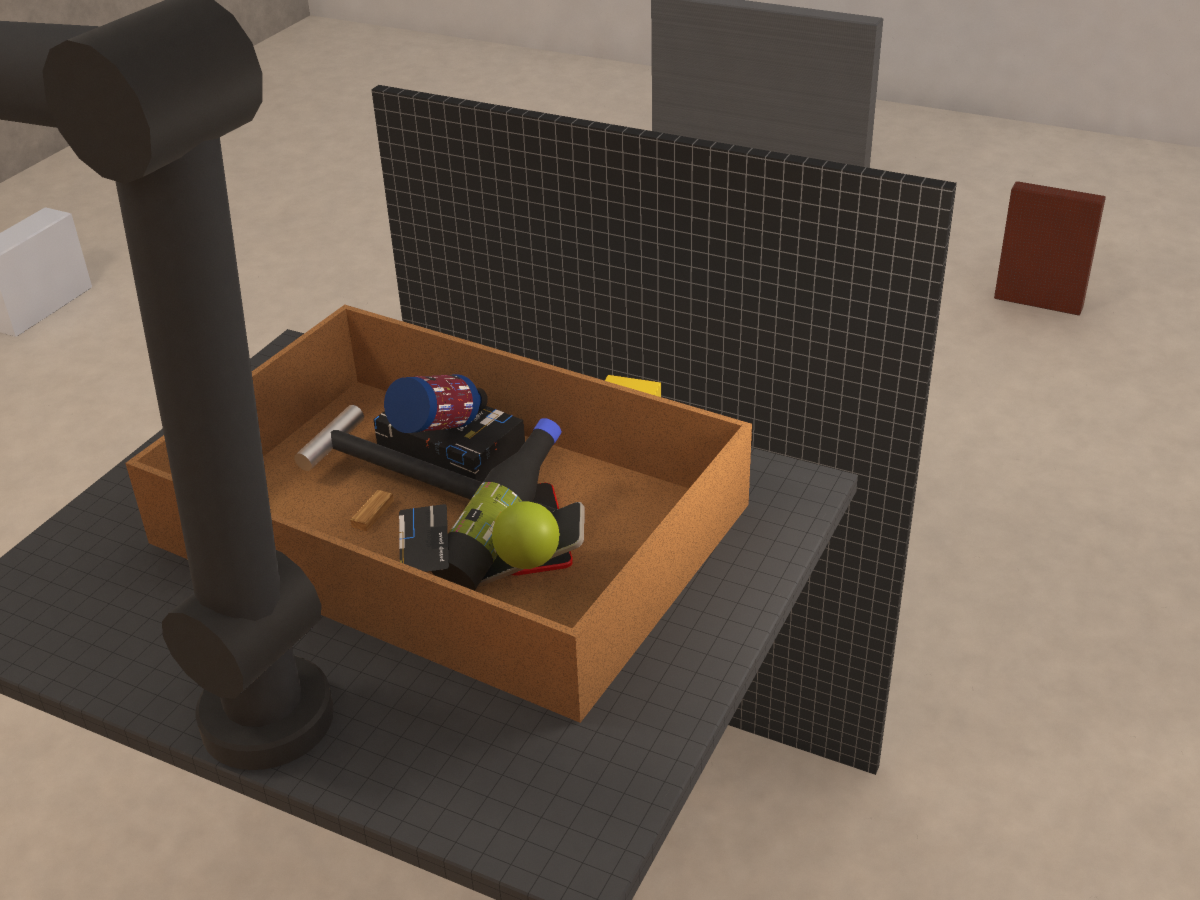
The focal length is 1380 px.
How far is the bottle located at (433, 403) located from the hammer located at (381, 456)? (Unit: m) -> 0.14
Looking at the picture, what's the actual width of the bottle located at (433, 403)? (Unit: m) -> 0.06
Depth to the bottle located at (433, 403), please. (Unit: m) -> 1.61
